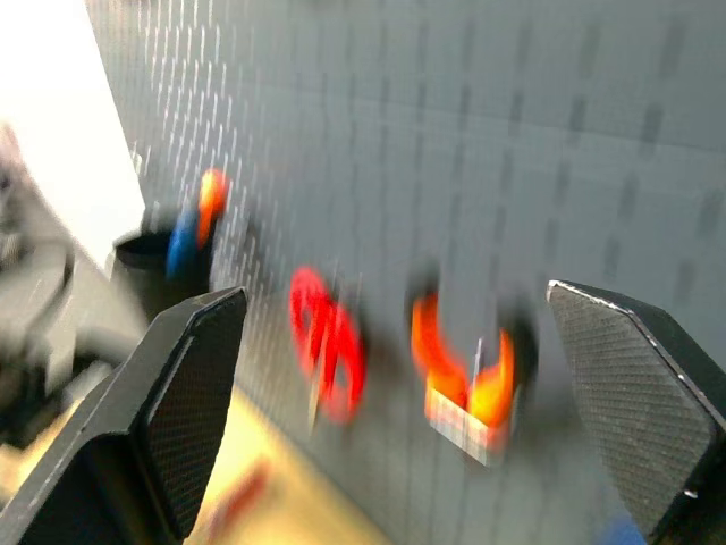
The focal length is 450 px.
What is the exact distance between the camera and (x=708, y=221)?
14.8 cm

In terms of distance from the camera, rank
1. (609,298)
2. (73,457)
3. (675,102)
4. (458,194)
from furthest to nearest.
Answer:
(458,194), (675,102), (609,298), (73,457)

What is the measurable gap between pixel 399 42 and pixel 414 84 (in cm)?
2.0

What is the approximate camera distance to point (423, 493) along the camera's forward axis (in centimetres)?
36.1

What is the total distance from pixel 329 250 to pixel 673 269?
0.683 ft

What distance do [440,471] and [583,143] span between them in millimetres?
248

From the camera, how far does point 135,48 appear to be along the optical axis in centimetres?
43.5

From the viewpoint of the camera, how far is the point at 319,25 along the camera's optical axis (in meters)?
0.242

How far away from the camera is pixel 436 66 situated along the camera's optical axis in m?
0.199

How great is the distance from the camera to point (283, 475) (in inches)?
17.94

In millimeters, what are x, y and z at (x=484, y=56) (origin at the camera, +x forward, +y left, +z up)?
(181, -52, 87)

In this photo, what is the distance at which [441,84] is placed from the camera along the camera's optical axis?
20.1cm

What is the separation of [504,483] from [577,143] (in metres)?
0.203

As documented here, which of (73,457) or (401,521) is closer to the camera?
(73,457)

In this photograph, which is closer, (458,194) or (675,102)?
(675,102)

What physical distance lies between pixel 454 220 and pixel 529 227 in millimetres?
40

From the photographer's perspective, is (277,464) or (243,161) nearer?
(243,161)

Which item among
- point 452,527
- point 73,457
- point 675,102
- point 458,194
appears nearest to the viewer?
point 73,457

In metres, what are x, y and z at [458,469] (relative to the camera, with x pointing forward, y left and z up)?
(0.299, -0.069, -0.135)

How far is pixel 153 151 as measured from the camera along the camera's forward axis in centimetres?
50.2

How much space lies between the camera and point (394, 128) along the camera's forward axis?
232 mm

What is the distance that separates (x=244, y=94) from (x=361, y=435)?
30.8 cm

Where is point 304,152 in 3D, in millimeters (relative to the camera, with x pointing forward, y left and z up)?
(299, 35, 78)
